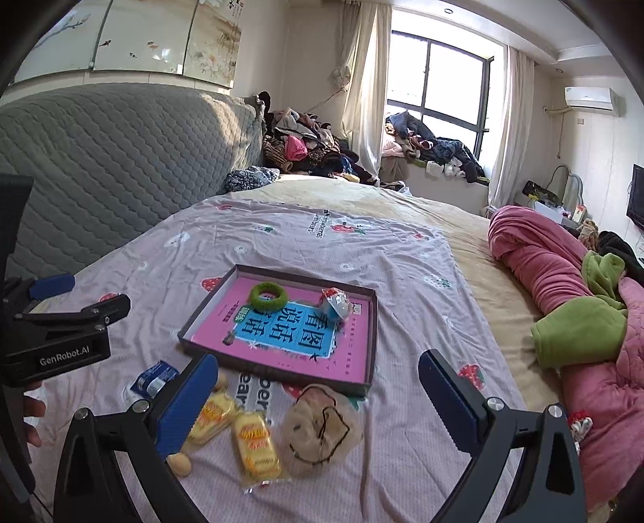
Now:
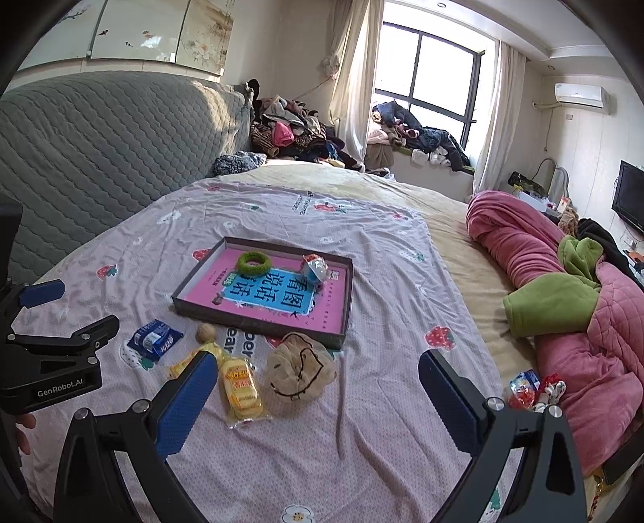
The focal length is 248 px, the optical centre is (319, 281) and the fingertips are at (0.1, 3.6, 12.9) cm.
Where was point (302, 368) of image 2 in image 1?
[324, 426]
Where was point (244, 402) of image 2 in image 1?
[260, 466]
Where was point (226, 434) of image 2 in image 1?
[242, 496]
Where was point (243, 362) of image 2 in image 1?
[258, 419]
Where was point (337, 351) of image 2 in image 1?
[361, 399]
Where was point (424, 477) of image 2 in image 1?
out of view
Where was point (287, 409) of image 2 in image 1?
[307, 470]
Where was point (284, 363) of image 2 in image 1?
[305, 424]
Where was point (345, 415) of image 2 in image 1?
[371, 475]
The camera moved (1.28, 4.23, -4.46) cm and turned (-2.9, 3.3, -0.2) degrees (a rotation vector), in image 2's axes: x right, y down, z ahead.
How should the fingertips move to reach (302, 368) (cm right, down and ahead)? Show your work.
In image 1: (324, 426)
Lens distortion: too large to triangulate
Depth ≈ 28.6 cm
Right of the camera ≈ -2.1 cm
Down from the camera ≈ 10.5 cm
Offset = (right, down, depth) − fingertips = (-2.1, 10.5, 28.6) − (0.1, 3.6, 12.9) = (-2.2, 6.9, 15.7) cm
Between the fingers? no
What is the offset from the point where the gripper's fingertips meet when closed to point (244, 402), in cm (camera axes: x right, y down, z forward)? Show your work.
In image 1: (260, 466)
Lens distortion: too large to triangulate
Depth ≈ 24.5 cm
Right of the camera ≈ -8.5 cm
Down from the camera ≈ 13.6 cm
Offset = (right, down, depth) − fingertips = (-8.5, 13.6, 24.5) − (0.1, 3.6, 12.9) = (-8.6, 10.0, 11.6) cm
Between the fingers? no
